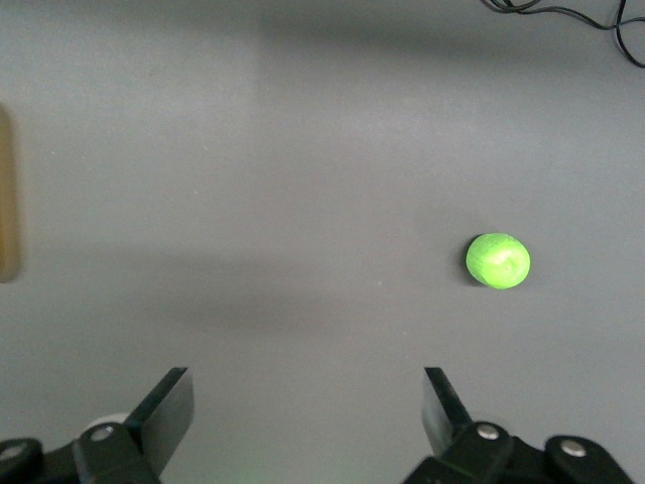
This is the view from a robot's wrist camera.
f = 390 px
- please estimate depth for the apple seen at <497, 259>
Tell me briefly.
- From the lens, the apple seen at <497, 259> is about 480 mm away.
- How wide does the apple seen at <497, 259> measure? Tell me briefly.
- The width of the apple seen at <497, 259> is 80 mm.
